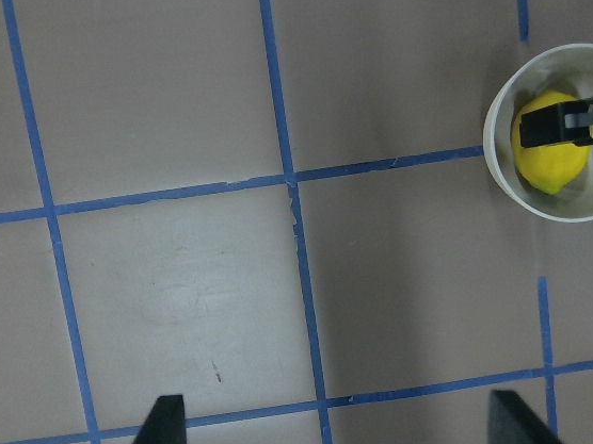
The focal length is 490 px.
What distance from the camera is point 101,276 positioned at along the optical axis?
0.499 meters

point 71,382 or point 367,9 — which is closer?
point 367,9

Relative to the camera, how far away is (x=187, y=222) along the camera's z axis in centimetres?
49.4

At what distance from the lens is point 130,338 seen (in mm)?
508

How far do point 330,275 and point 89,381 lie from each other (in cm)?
27.4

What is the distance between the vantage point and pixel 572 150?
0.433 metres

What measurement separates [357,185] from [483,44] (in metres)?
0.182

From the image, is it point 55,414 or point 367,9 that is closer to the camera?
point 367,9

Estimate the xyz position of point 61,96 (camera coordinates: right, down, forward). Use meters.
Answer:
(-0.226, -0.121, 0.476)

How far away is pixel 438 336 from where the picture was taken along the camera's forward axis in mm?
514

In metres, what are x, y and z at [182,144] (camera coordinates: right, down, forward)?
(-0.111, -0.076, 0.484)

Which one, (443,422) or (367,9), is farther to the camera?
(443,422)

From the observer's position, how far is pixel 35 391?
0.512 meters

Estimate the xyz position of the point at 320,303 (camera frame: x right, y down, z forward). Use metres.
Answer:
(0.025, 0.084, 0.507)

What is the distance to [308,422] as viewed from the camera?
523 mm

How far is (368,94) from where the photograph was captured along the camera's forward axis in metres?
0.482

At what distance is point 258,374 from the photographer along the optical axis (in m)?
0.515

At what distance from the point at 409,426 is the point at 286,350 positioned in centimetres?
15.6

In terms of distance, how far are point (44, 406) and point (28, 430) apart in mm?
33

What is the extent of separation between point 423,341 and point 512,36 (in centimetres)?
31.5

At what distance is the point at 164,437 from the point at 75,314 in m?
0.427
